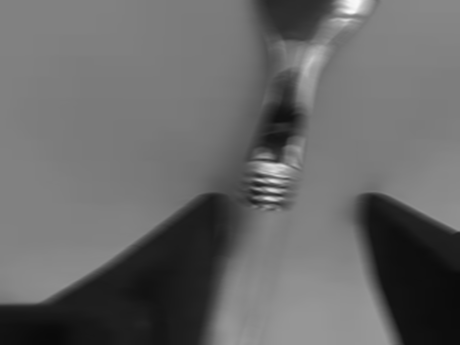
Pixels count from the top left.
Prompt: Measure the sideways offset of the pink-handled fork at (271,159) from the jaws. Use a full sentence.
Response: In the left-right direction, the pink-handled fork at (271,159) is displaced from the claw by 0.9 cm left.

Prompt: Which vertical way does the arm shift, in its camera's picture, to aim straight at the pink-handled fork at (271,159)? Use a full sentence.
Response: To aim directly at the pink-handled fork at (271,159), the end effector must shift, in its own camera frame, up.

